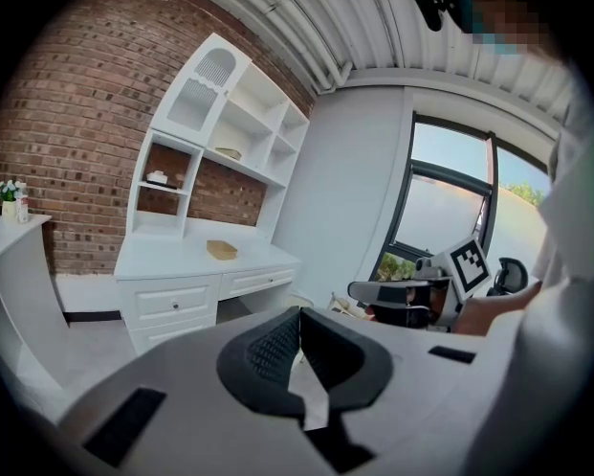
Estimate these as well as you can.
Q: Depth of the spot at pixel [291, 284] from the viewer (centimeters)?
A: 108.3 cm
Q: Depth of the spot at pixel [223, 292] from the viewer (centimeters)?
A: 59.3 cm
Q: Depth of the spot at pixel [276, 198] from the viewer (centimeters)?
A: 123.2 cm
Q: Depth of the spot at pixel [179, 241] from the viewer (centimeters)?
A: 63.2 cm
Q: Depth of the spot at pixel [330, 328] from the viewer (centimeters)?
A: 7.0 cm
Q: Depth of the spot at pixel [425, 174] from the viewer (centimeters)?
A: 106.1 cm
